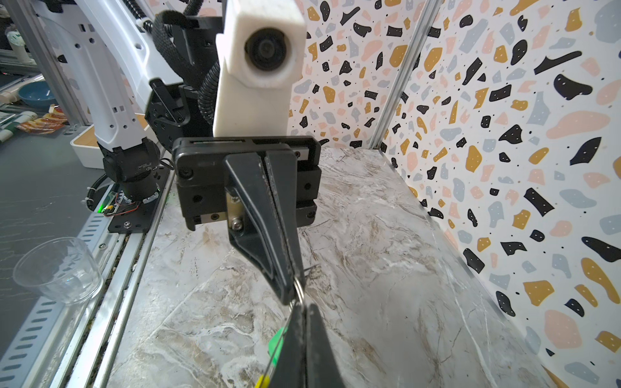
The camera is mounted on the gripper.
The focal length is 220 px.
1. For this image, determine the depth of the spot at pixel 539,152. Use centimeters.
Estimated at 43.7 cm.
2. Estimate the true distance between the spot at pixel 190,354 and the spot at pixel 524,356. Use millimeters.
Around 607 mm.
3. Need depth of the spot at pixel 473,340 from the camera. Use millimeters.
Depth: 419 mm.
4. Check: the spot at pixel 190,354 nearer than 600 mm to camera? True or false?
True.
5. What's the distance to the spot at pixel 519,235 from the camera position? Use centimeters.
I'd estimate 47.0 cm.
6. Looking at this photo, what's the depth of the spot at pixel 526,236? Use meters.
It's 0.458 m away.
